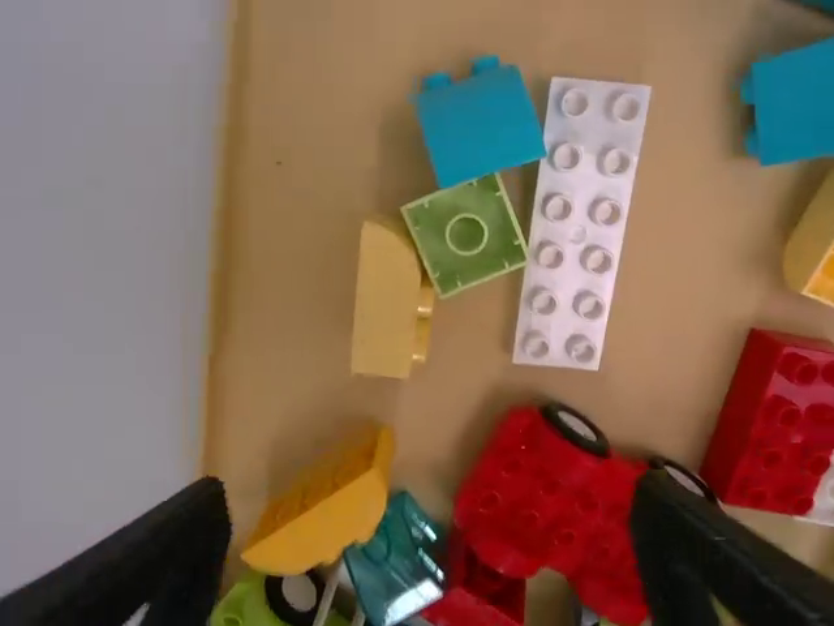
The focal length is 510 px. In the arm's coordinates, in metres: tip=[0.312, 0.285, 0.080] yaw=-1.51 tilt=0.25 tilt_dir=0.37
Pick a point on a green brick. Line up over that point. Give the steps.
Green brick: pixel (464, 228)
Where the gripper would land: (451, 349)
Offset right in the picture ≈ 0.005 m
Offset up in the picture ≈ 0.047 m
Picture right, in the arm's axes = (cos(yaw), sin(yaw)) = (cos(-1.51), sin(-1.51)) = (0.061, -0.998)
Picture up, in the arm's axes = (-sin(yaw), cos(yaw)) = (0.998, 0.061)
Move = offset right * picture right + offset up * picture up = 0.005 * (0.061, -0.998) + 0.047 * (0.998, 0.061) = (0.047, -0.002) m
New position = tip + move = (0.312, 0.285) + (0.047, -0.002) = (0.359, 0.283) m
Length of the move = sqrt(0.047^2 + (-0.002)^2) = 0.047 m
Lined up before moving (within 0.02 m)? 0.047 >= 0.02, so no
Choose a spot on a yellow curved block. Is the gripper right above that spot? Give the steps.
Yellow curved block: pixel (331, 509)
Where the gripper would land: (451, 349)
Offset right in the picture ≈ -0.042 m
Offset up in the picture ≈ -0.054 m
Picture right, in the arm's axes = (cos(yaw), sin(yaw)) = (cos(-1.51), sin(-1.51)) = (0.061, -0.998)
Picture up, in the arm's axes = (-sin(yaw), cos(yaw)) = (0.998, 0.061)
Move = offset right * picture right + offset up * picture up = -0.042 * (0.061, -0.998) + (-0.054) * (0.998, 0.061) = (-0.056, 0.039) m
New position = tip + move = (0.312, 0.285) + (-0.056, 0.039) = (0.256, 0.324) m
Length of the move = sqrt((-0.056)^2 + 0.039^2) = 0.068 m
Lined up (within 0.02 m)? 0.068 >= 0.02, so no
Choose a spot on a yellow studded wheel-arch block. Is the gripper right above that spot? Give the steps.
Yellow studded wheel-arch block: pixel (809, 251)
Where the gripper would land: (451, 349)
Offset right in the picture ≈ 0.120 m
Offset up in the picture ≈ 0.040 m
Picture right, in the arm's axes = (cos(yaw), sin(yaw)) = (cos(-1.51), sin(-1.51)) = (0.061, -0.998)
Picture up, in the arm's axes = (-sin(yaw), cos(yaw)) = (0.998, 0.061)
Move = offset right * picture right + offset up * picture up = 0.120 * (0.061, -0.998) + 0.040 * (0.998, 0.061) = (0.047, -0.117) m
New position = tip + move = (0.312, 0.285) + (0.047, -0.117) = (0.359, 0.168) m
Length of the move = sqrt(0.047^2 + (-0.117)^2) = 0.126 m
Lined up (within 0.02 m)? 0.126 >= 0.02, so no
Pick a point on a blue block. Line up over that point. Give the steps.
Blue block: pixel (478, 120)
Where the gripper would land: (451, 349)
Offset right in the picture ≈ 0.009 m
Offset up in the picture ≈ 0.079 m
Picture right, in the arm's axes = (cos(yaw), sin(yaw)) = (cos(-1.51), sin(-1.51)) = (0.061, -0.998)
Picture up, in the arm's axes = (-sin(yaw), cos(yaw)) = (0.998, 0.061)
Move = offset right * picture right + offset up * picture up = 0.009 * (0.061, -0.998) + 0.079 * (0.998, 0.061) = (0.079, -0.004) m
New position = tip + move = (0.312, 0.285) + (0.079, -0.004) = (0.391, 0.281) m
Length of the move = sqrt(0.079^2 + (-0.004)^2) = 0.079 m
Lined up before moving (within 0.02 m)? 0.079 >= 0.02, so no
